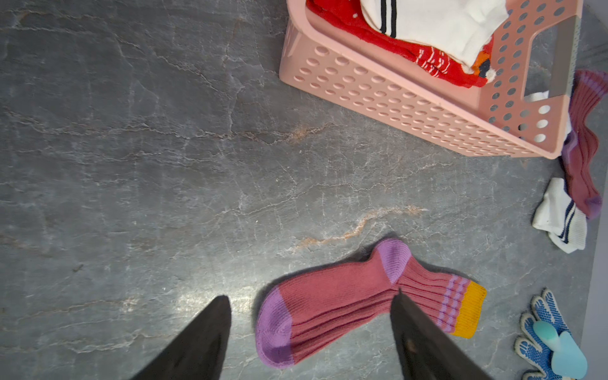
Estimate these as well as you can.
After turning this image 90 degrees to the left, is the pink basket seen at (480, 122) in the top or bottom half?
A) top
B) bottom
A) top
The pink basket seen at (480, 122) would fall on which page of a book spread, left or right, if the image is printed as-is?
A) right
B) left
A) right
